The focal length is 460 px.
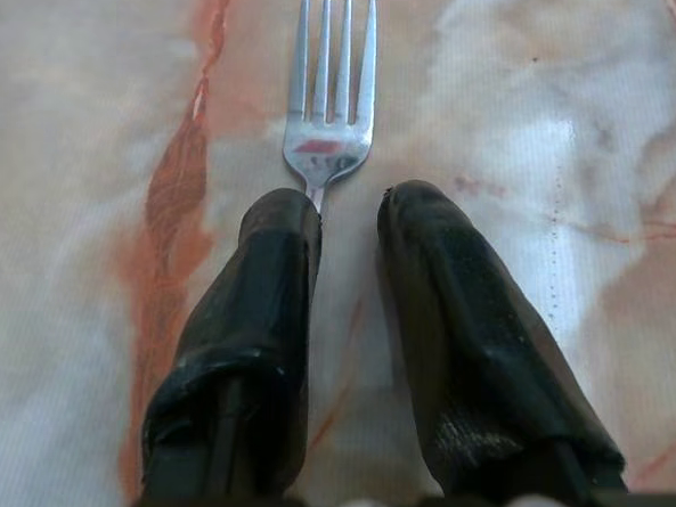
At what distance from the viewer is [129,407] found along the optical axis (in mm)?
96

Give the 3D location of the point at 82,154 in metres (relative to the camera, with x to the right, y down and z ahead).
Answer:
(-0.070, -0.027, 0.122)

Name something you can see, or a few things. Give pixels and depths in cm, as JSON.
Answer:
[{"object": "fork", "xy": [328, 144], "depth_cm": 12.5}]

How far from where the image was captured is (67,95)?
0.132 meters

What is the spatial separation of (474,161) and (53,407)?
0.372 ft

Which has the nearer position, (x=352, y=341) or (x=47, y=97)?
(x=352, y=341)

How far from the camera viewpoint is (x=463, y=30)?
134 millimetres

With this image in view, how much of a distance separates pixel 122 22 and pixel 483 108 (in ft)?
0.381

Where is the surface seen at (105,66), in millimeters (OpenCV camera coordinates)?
(-72, -58, 136)

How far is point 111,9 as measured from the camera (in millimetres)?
143

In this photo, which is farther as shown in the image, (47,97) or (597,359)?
(47,97)

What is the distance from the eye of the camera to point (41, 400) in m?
0.093

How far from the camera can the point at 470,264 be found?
0.067 meters

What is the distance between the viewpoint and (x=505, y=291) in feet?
0.215

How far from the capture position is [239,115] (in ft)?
0.410

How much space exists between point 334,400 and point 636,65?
125 millimetres
